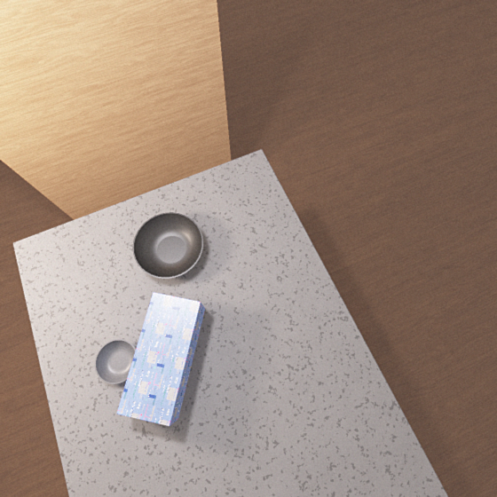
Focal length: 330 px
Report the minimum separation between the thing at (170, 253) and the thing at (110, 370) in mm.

157

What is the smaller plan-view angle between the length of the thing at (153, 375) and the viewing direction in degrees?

12

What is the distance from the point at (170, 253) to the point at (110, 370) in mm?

307

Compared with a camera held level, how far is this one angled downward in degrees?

71

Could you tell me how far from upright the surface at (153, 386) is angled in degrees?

90

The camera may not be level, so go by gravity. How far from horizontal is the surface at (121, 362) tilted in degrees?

0

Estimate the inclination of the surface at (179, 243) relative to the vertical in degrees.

90

